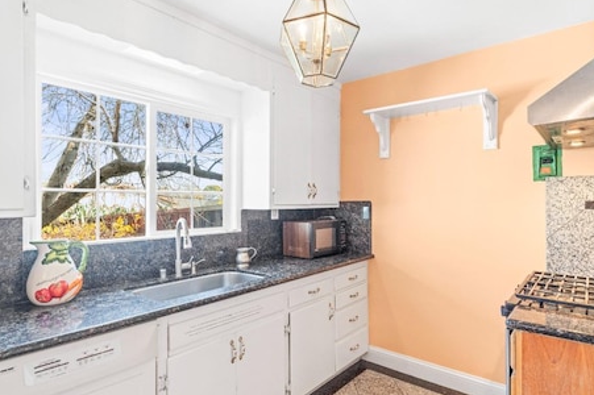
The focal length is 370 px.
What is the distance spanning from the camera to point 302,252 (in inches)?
112

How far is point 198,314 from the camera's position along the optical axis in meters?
1.75

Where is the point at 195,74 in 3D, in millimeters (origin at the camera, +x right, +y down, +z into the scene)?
(-637, -775, 2406)

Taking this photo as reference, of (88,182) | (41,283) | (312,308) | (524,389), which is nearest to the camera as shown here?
(524,389)

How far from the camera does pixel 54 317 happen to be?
4.82 ft

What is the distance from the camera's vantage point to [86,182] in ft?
6.75

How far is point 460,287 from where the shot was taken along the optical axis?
256 centimetres

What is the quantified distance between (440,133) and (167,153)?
192 cm

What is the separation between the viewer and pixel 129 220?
2.21 m

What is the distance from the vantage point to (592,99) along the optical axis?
1352 millimetres

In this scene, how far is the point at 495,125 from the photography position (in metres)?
2.42

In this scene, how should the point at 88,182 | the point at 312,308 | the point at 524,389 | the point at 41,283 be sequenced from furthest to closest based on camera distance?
the point at 312,308 > the point at 88,182 > the point at 41,283 > the point at 524,389

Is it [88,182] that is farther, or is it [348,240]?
[348,240]

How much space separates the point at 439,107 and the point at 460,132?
238mm

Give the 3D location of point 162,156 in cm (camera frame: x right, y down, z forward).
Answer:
(-85, -26, 240)

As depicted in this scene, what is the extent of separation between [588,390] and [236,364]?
1.51m

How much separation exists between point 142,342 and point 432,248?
6.74 ft

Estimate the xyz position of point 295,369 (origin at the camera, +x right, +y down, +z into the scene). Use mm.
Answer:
(-5, 1091, 2284)

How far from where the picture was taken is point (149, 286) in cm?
204

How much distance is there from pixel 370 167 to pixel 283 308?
1.44 m

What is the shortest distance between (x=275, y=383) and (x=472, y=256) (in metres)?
1.57

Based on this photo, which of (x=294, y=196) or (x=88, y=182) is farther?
(x=294, y=196)

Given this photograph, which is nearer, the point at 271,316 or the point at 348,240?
the point at 271,316
